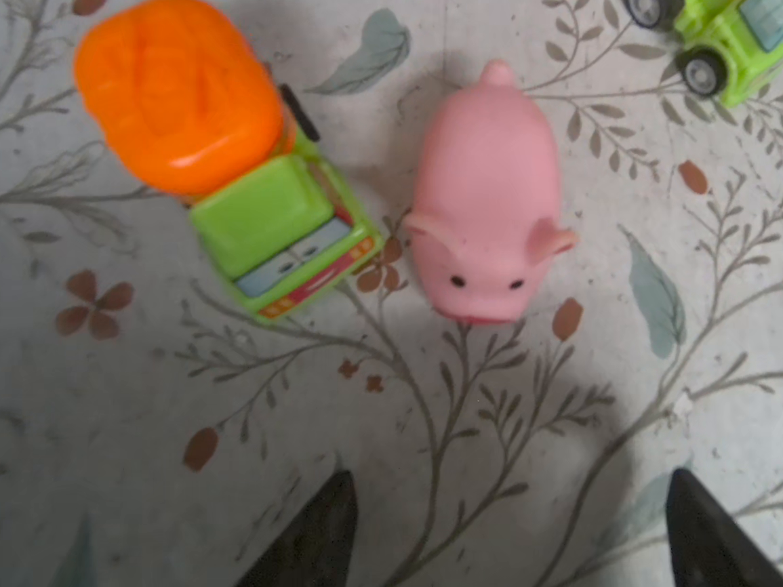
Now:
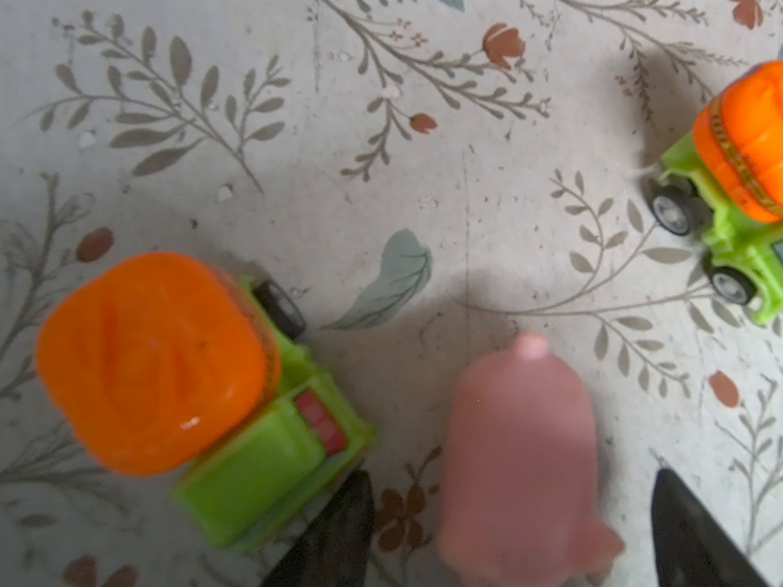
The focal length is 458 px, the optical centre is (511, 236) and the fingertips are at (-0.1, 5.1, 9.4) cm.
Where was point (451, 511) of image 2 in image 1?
[421, 203]
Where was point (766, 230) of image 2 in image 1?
out of view
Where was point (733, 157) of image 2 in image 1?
out of view
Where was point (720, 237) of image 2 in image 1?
[691, 17]
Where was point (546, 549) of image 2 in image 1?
[509, 240]
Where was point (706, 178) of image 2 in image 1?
out of view
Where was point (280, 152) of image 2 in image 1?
out of view
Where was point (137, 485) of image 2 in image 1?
[135, 213]
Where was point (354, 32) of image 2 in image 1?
out of view
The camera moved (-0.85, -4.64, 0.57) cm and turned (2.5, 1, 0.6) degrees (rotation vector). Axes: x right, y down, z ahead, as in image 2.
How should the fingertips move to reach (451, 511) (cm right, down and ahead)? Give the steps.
Same point in image 1: (421, 203)
Lens distortion: small
Corrected for the turn = (421, 203) rotated by (-2.5, -1, -0.6) degrees = (413, 224)
Parallax in y = 224 - 511 = -287 px
Pixels from centre = 224 - 236 = -12 px
Depth = (focal length * move down - pixels from centre * move ahead) / parallax = (458 * (-4.64) - (-12) * 0.57) / (-287) = (-2125.12 - (-6.84)) / (-287) = -2118.28 / (-287) = 7.4 cm
Right of the camera ≈ -1.0 cm
Down from the camera ≈ 4.2 cm
From the fingertips = (right, down, depth) - fingertips = (-1.0, 4.2, 7.4) - (-0.1, 5.1, 9.4) = (-0.9, -0.9, -2.0) cm
Would closing now pinch that exact spot? maybe
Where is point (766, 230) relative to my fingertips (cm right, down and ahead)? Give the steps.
Same point in image 1: out of view, so can't triangulate
Estimated depth ≈ 10.3 cm
Right of the camera = (x - centre x) * depth / focal length = (766 - 511) * 10.3 / 458 = 5.7 cm
Down from the camera = (y - centre y) * depth / focal length = (230 - 236) * 10.3 / 458 = -0.1 cm
From the fingertips = (right, down, depth) - fingertips = (5.7, -0.1, 10.3) - (-0.1, 5.1, 9.4) = (5.8, -5.2, 0.9) cm
Would closing now pinch that exact spot? no
